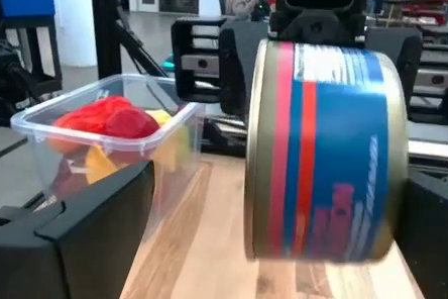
Up or down in my own frame, to aim at the tin can?
Up
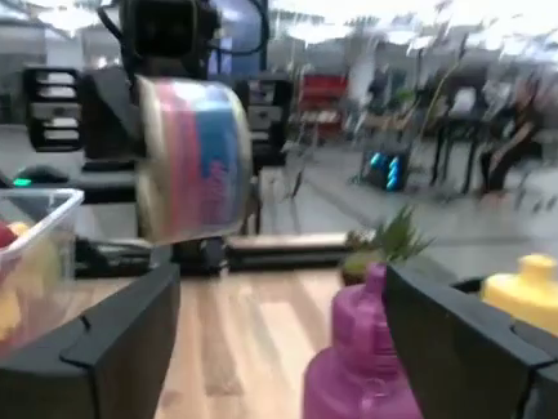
Up or down in my own frame, to aim at the purple bottle at <358, 404>?
Down
